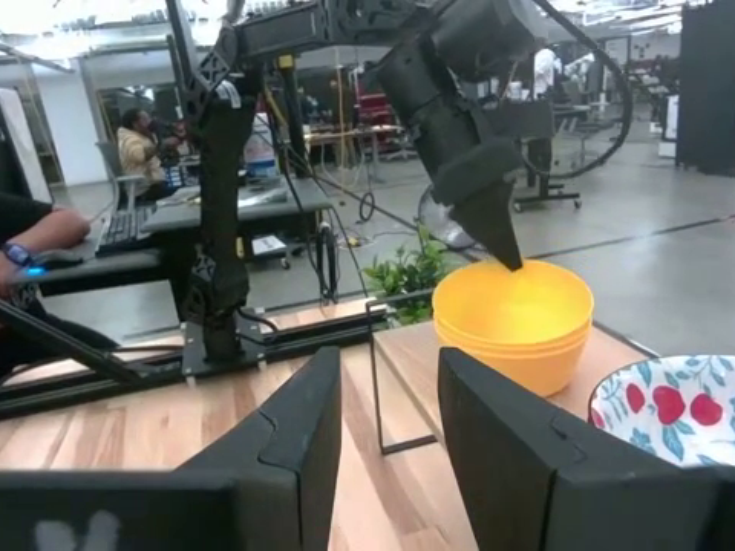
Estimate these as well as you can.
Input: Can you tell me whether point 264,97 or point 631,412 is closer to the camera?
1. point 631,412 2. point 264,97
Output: 1
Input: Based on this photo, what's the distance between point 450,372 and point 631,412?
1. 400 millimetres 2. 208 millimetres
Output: 2
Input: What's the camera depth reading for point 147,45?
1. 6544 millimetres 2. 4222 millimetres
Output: 2
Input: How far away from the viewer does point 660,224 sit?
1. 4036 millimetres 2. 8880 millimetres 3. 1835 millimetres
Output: 1
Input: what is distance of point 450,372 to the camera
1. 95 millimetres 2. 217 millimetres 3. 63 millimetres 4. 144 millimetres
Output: 1
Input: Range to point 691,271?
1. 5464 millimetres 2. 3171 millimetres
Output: 2
